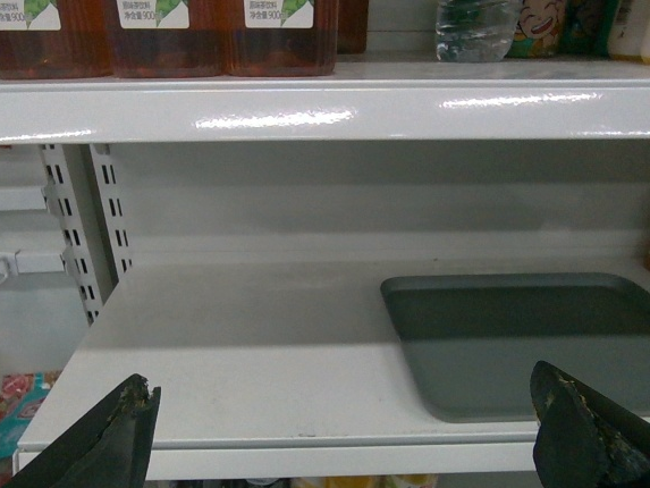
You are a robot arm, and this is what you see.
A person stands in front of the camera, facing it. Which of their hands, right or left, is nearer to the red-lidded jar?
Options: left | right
right
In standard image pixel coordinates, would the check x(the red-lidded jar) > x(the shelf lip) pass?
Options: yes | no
no
